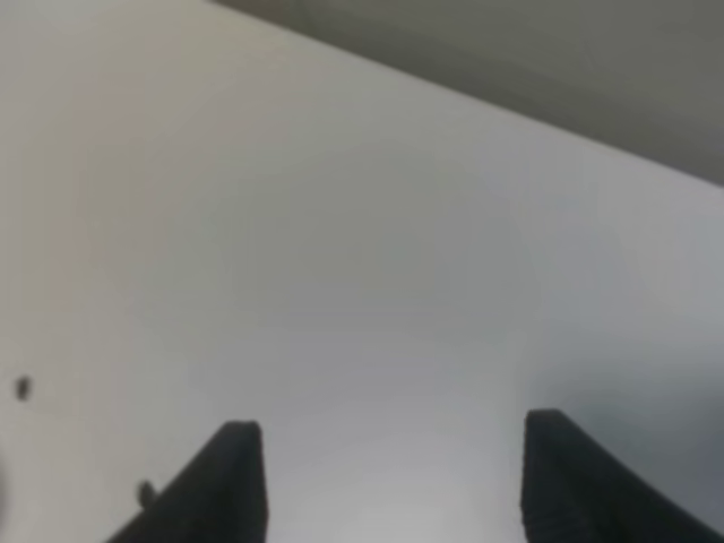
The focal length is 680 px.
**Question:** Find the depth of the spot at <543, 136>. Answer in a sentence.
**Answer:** The range from the camera to the spot at <543, 136> is 0.257 meters.

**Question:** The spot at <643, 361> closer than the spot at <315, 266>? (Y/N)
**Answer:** Y.

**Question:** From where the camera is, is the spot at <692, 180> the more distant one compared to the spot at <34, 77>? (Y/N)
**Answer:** N.

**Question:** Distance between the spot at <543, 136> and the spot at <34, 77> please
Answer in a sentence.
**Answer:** The distance from the spot at <543, 136> to the spot at <34, 77> is 0.276 meters.

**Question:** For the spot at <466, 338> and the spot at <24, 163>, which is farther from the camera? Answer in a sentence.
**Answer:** Seen from the camera, of the spot at <466, 338> and the spot at <24, 163> the further one is the spot at <24, 163>.

